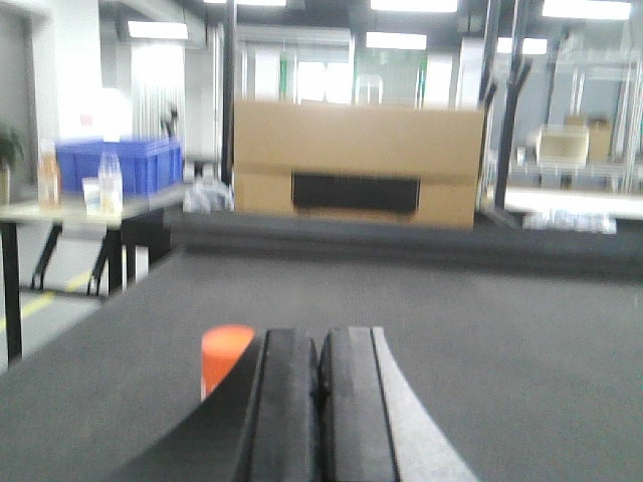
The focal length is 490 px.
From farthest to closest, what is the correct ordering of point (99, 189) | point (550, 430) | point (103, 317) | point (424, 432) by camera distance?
point (99, 189) → point (103, 317) → point (550, 430) → point (424, 432)

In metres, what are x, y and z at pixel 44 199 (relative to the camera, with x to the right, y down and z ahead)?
(-0.784, -0.061, 1.471)

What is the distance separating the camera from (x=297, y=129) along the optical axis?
0.908 metres

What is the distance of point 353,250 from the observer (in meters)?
0.937

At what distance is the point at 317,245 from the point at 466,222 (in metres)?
0.282

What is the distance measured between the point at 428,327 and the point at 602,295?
365mm

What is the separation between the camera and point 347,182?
36.40 inches

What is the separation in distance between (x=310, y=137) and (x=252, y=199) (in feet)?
0.525

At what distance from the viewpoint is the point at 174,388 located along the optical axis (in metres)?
0.465

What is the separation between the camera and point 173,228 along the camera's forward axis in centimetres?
93.3

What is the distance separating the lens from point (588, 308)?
0.734 meters

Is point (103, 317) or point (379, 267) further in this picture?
point (379, 267)

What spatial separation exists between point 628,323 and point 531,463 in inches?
15.78

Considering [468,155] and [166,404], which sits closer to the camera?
[166,404]

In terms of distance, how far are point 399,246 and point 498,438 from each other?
0.559 meters

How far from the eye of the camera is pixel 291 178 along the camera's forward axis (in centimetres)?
92.5

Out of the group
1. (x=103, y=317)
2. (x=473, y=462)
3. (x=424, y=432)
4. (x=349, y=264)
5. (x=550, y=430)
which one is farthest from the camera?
(x=349, y=264)

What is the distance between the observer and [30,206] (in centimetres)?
148.6

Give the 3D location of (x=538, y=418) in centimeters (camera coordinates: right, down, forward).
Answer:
(20.0, 17.5, 44.2)

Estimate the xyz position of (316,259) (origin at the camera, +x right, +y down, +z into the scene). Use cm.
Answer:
(1.1, 7.3, 90.7)

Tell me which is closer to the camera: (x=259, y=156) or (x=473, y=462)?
(x=473, y=462)

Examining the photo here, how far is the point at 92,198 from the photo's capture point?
1.437 meters

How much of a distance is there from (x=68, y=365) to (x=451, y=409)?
37.8cm
